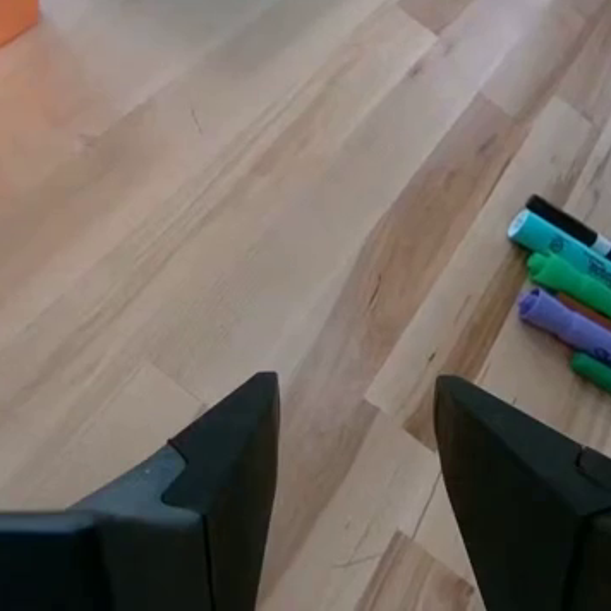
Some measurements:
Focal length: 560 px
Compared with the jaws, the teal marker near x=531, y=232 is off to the right.
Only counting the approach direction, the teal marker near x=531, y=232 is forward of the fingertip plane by 215 mm.
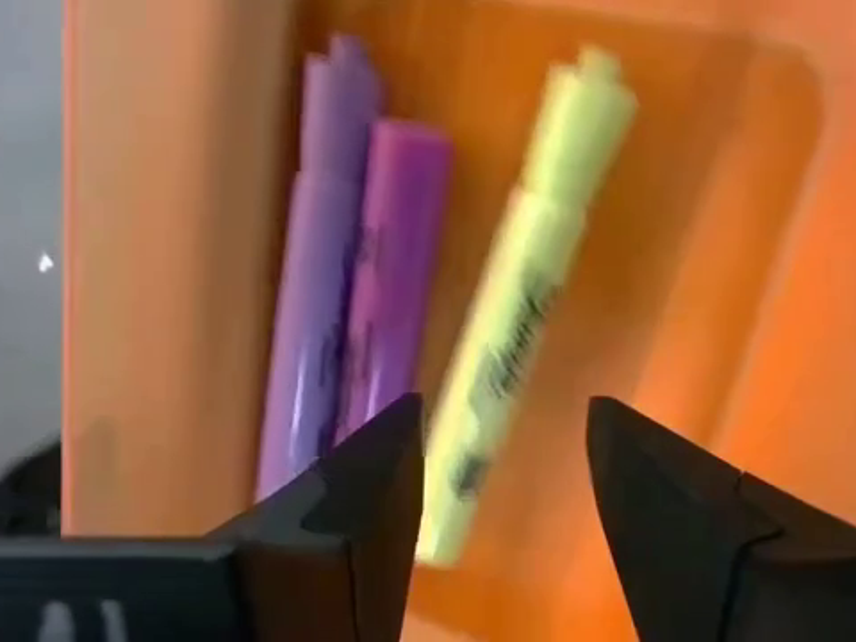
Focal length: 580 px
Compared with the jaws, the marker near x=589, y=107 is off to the right.
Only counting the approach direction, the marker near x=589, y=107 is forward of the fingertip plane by 21 mm.
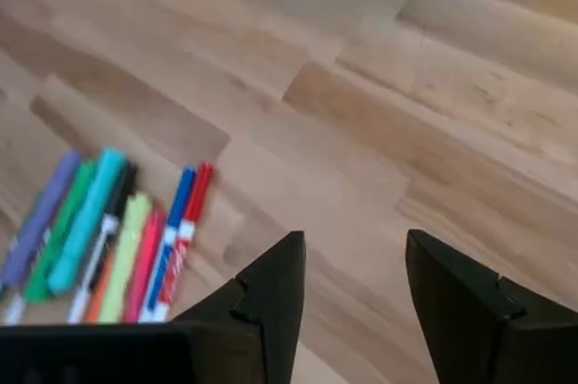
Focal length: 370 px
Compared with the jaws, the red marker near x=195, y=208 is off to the left.
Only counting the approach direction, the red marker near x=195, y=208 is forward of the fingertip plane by 157 mm.
